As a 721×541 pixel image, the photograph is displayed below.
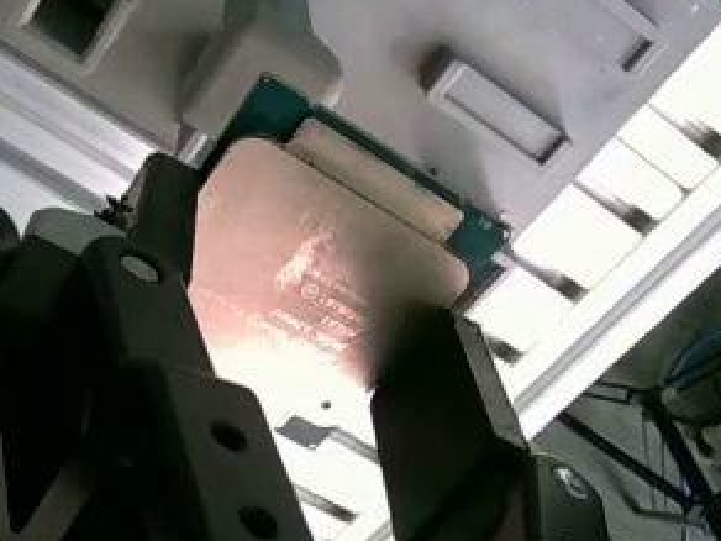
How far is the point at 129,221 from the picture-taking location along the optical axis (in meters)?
0.127

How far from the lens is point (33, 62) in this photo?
14.08 inches

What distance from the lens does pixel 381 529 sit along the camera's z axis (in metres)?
0.496

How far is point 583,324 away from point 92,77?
23.3 cm

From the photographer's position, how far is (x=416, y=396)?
149mm

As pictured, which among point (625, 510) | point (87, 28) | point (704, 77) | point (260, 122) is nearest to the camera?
point (260, 122)

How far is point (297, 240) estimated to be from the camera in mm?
143

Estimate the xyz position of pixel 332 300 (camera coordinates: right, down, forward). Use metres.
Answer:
(-0.005, 0.005, 0.149)

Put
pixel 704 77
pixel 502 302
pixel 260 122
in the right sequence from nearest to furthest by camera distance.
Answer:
pixel 260 122 → pixel 704 77 → pixel 502 302

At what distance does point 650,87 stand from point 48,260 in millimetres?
313

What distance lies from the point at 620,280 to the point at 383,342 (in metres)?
0.297

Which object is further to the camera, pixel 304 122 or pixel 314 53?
pixel 314 53

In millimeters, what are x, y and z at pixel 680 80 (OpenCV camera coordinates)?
(118, -70, 388)

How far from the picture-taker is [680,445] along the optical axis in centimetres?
129.7

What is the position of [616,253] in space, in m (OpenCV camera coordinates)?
(0.105, -0.006, 0.425)

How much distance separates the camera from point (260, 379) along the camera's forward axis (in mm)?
155

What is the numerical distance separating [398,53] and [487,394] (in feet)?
0.808

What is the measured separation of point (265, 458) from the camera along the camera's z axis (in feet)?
0.277

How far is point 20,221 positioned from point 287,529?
34.1 cm

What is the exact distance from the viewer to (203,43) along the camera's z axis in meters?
0.355

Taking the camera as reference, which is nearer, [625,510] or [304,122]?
[304,122]

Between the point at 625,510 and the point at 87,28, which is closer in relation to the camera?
the point at 87,28

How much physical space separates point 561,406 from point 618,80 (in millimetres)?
157
